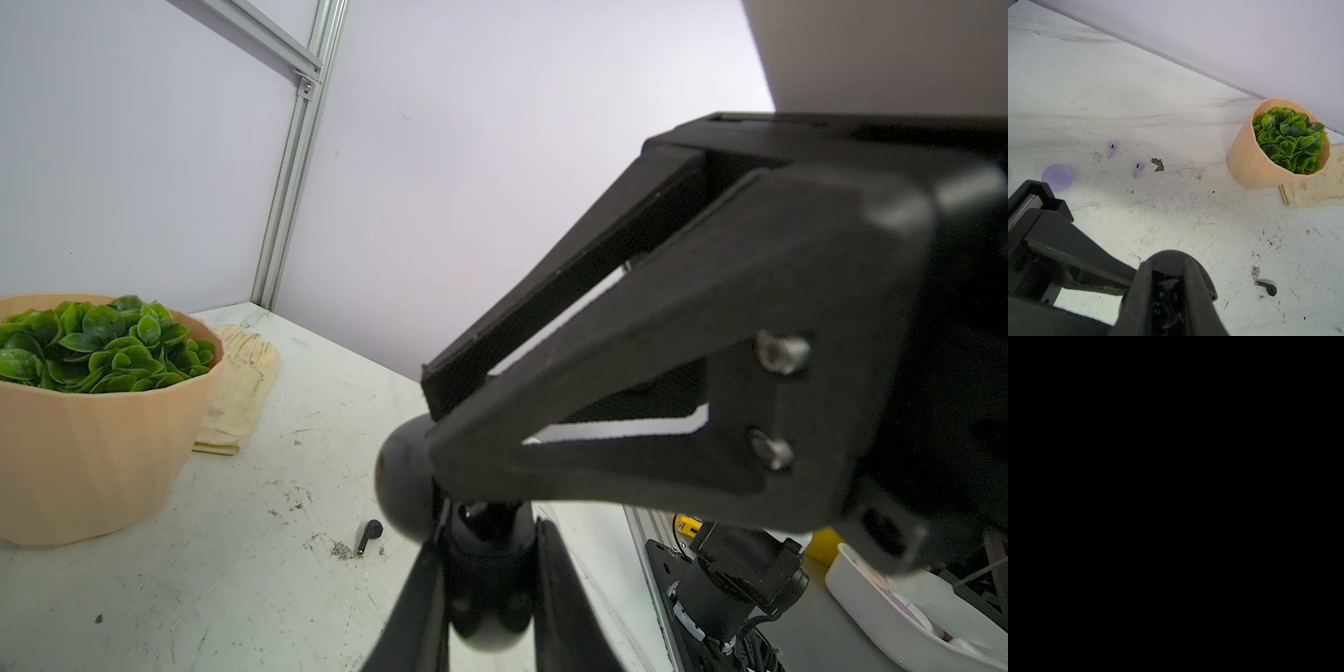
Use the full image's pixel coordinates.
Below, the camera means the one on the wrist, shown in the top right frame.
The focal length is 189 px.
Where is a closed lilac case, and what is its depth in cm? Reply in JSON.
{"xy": [1057, 176], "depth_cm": 33.2}
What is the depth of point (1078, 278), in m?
0.13
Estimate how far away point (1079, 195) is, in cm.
34.3
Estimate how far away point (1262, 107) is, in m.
0.33
